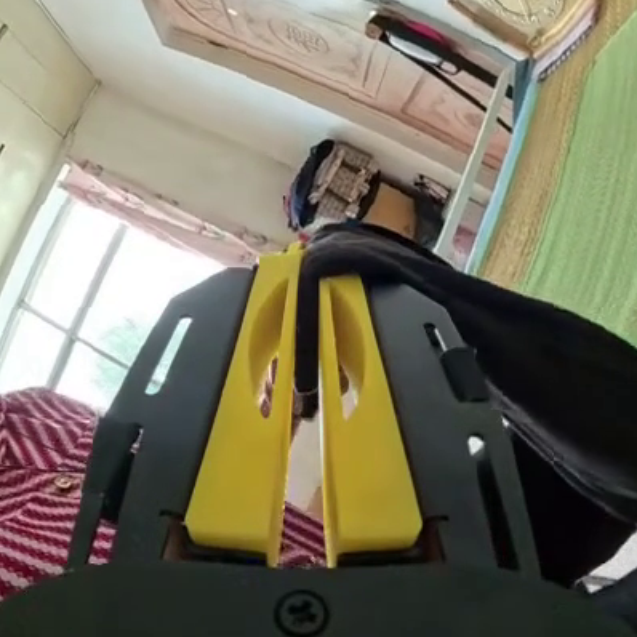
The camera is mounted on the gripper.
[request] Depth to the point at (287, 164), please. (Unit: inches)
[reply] About 114.6 inches.
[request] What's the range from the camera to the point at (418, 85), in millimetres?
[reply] About 1593 millimetres.
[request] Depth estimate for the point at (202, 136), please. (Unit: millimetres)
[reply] About 2955 millimetres.
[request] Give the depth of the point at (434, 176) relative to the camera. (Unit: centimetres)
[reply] About 214.4 centimetres.
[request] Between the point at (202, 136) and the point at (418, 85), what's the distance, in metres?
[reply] About 1.878 metres.
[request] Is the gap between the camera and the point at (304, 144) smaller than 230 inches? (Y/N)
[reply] Y.
